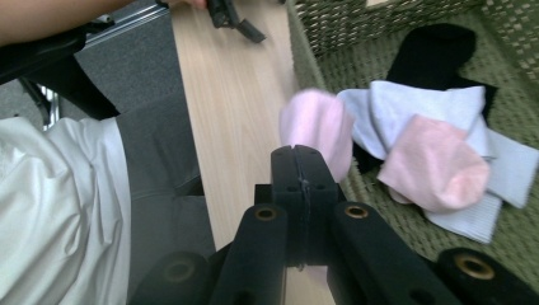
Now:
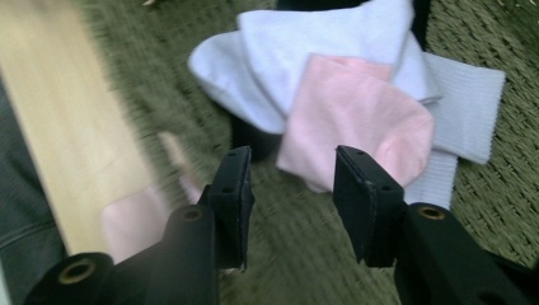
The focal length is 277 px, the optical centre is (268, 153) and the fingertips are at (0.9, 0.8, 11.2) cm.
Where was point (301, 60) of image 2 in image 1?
[406, 116]
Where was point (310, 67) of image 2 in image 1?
[414, 122]
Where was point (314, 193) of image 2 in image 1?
[396, 204]
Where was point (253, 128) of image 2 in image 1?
[365, 152]
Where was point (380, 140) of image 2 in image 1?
[452, 176]
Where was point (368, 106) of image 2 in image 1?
[449, 152]
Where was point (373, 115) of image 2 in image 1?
[451, 158]
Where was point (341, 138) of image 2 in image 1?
[427, 169]
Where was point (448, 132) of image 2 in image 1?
[497, 182]
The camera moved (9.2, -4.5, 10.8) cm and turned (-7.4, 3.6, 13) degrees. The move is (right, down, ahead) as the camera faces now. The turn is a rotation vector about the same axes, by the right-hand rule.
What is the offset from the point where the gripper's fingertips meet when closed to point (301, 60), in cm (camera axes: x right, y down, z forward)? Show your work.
Match in image 1: (406, 116)
Lens distortion: small
Without the rotation = (406, 116) rotated by (7.4, -3.6, -13) degrees = (373, 52)
Disparity in x = 373 - 301 = 72 px
Pixels from centre = 373 - 268 = 105 px
Depth = (focal length * move right - pixels from centre * move ahead) / disparity = (277 * 9.2 - 105 * 10.8) / 72 = (2548.4 - 1134) / 72 = 1414.4 / 72 = 19.6 cm
Right of the camera = (x - centre x) * depth / focal length = (301 - 268) * 19.6 / 277 = 2.3 cm
Down from the camera = (y - centre y) * depth / focal length = (60 - 153) * 19.6 / 277 = -6.6 cm
Offset = (right, down, depth) - fingertips = (2.3, -6.6, 19.6) - (0.9, 0.8, 11.2) = (1.4, -7.4, 8.4) cm
Between the fingers? no
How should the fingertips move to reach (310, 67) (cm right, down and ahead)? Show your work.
Match in image 1: (414, 122)
Lens distortion: small
Without the rotation = (414, 122) rotated by (7.4, -3.6, -13) degrees = (382, 56)
Disparity in x = 382 - 310 = 72 px
Pixels from centre = 382 - 268 = 114 px
Depth = (focal length * move right - pixels from centre * move ahead) / disparity = (277 * 9.2 - 114 * 10.8) / 72 = (2548.4 - 1231.2) / 72 = 1317.2 / 72 = 18.3 cm
Right of the camera = (x - centre x) * depth / focal length = (310 - 268) * 18.3 / 277 = 2.8 cm
Down from the camera = (y - centre y) * depth / focal length = (67 - 153) * 18.3 / 277 = -5.7 cm
Offset = (right, down, depth) - fingertips = (2.8, -5.7, 18.3) - (0.9, 0.8, 11.2) = (1.9, -6.5, 7.1) cm
Between the fingers? no
